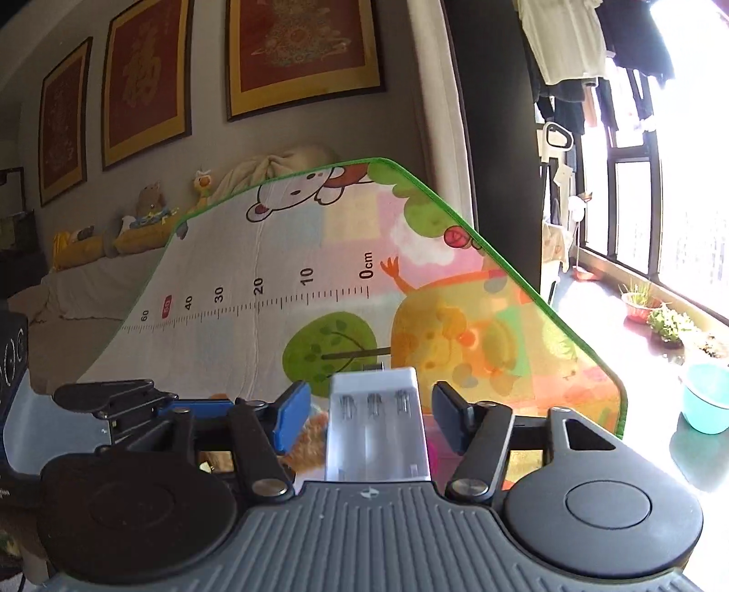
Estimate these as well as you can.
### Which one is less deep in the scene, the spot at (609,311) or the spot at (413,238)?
The closer one is the spot at (413,238).

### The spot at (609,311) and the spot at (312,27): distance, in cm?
About 246.4 cm.

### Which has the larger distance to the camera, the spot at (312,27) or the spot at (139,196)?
The spot at (139,196) lies farther out.

